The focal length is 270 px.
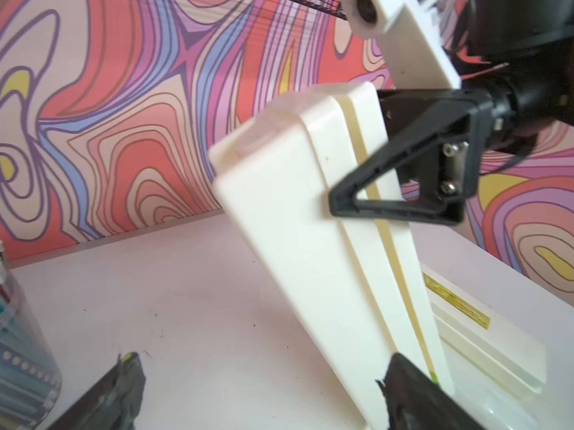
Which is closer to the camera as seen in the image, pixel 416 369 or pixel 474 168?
pixel 416 369

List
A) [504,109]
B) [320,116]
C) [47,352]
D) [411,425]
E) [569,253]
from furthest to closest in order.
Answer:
[569,253]
[47,352]
[504,109]
[320,116]
[411,425]

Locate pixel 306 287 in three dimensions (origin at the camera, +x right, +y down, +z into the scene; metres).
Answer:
(0.012, 0.044, 0.176)

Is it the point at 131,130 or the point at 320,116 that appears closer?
the point at 320,116

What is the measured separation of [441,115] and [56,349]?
42.7 centimetres

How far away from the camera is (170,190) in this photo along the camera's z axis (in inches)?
19.72

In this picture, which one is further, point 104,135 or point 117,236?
point 117,236

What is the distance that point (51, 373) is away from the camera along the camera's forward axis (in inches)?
9.56

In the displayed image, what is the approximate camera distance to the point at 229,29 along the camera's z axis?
16.91 inches

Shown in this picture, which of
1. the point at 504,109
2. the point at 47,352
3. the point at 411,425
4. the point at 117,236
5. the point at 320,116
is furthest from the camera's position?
the point at 117,236

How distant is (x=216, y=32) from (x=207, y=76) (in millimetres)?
62

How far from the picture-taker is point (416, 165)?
0.571 ft

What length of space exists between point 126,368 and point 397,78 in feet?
0.77

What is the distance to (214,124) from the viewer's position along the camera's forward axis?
49.8 cm

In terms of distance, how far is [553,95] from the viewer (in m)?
0.18

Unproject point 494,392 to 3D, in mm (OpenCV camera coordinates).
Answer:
(297, 241, 418)

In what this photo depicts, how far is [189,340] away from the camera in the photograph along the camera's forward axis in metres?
0.34

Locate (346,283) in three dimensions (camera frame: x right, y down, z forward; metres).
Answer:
(0.040, 0.045, 0.191)

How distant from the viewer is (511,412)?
40.0 cm

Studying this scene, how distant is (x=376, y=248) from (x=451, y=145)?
2.88 inches

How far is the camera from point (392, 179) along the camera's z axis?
0.558 feet

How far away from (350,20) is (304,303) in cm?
18.6

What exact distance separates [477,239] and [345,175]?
2.655 ft
